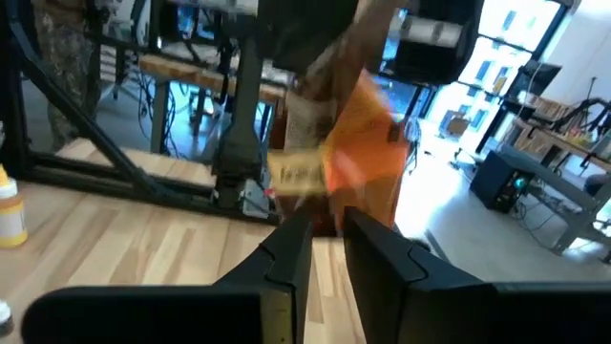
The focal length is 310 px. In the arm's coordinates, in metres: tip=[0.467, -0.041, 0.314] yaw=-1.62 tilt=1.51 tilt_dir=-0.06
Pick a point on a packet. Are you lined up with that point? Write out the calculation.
Packet: pixel (348, 152)
Going straight down, the gripper lands at: (333, 222)
Gap right in the picture: about -0.001 m
Gap up in the picture: about 0.003 m
Picture right, in the arm's axes = (cos(yaw), sin(yaw)) = (cos(-1.62), sin(-1.62)) = (-0.049, -0.999)
Picture up, in the arm's axes = (-sin(yaw), cos(yaw)) = (0.999, -0.049)
Move = gap right * picture right + gap up * picture up = -0.001 * (-0.049, -0.999) + 0.003 * (0.999, -0.049) = (0.003, 0.001) m
Goal = tip + move = (0.467, -0.041) + (0.003, 0.001) = (0.470, -0.040) m
Length of the move = sqrt(0.003^2 + 0.001^2) = 0.003 m
Lined up (within 0.02 m)? 0.003 < 0.02, so yes
